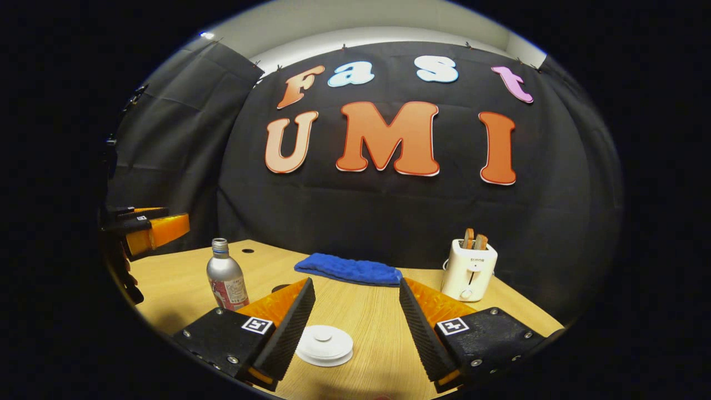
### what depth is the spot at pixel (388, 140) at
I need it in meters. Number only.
0.572

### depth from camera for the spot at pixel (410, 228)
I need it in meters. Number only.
0.584

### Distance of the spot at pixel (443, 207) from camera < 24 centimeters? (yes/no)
no

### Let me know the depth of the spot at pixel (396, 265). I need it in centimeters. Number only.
62.0

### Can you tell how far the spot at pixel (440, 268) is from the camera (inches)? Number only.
22.4

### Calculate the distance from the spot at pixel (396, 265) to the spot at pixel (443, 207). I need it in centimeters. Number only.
29.5

